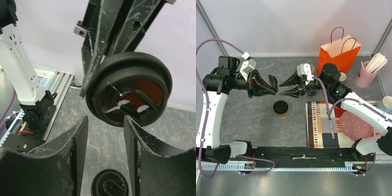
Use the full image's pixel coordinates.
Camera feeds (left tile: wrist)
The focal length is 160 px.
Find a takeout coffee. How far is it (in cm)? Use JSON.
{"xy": [110, 185], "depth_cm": 36.3}
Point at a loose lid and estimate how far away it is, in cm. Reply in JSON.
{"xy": [141, 78], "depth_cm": 13.6}
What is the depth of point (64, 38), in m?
0.655
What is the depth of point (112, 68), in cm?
13.7
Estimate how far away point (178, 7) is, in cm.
53.2
